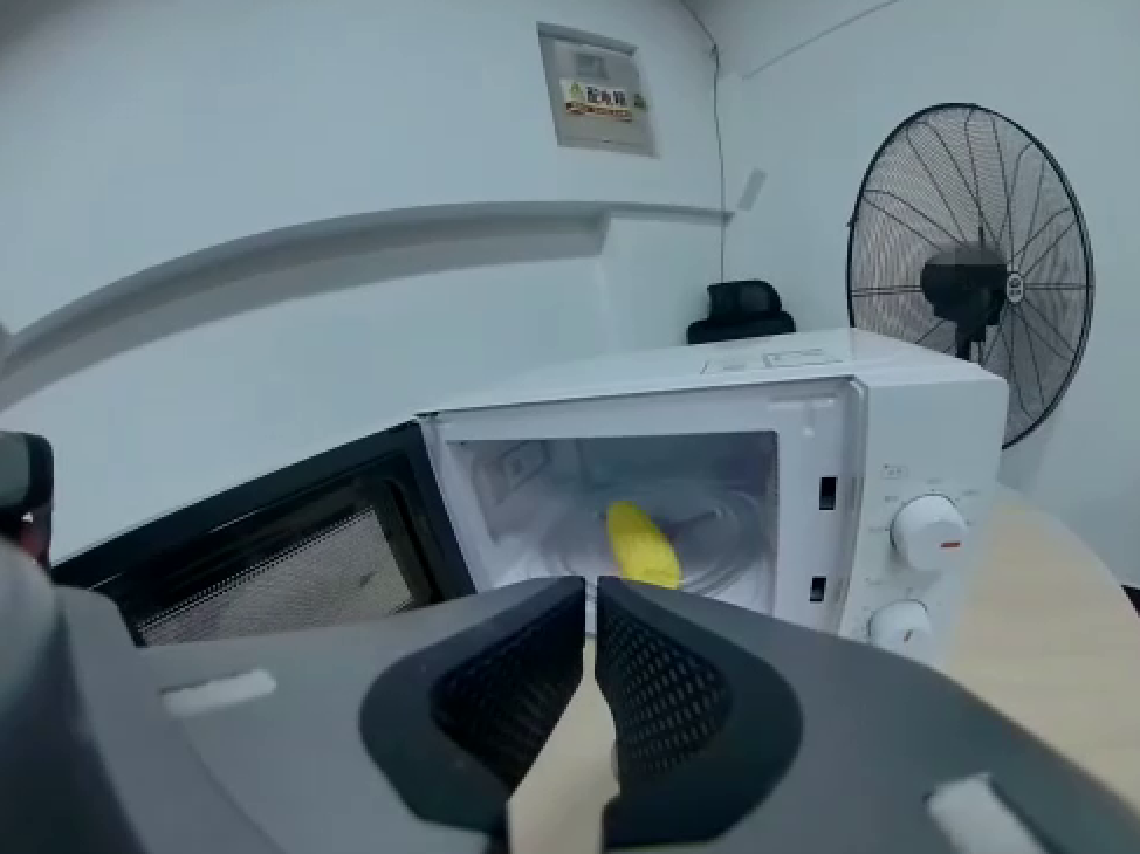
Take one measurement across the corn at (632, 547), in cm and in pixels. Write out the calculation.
Actual span ≈ 5.7 cm
Endpoints: (612, 553), (669, 539)
Apparent span = √((669 − 612)² + (553 − 539)²) = 59 px
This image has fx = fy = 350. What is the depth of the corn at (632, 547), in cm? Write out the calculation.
Depth = focal length × actual span ÷ apparent span = 350 × 5.7 ÷ 59 = 33.8 cm
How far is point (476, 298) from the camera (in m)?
1.093
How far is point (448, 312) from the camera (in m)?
1.054
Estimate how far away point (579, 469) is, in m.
0.574
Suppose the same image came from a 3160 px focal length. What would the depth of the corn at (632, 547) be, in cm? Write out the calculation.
Depth = focal length × actual span ÷ apparent span = 3160 × 5.7 ÷ 59 = 305.3 cm
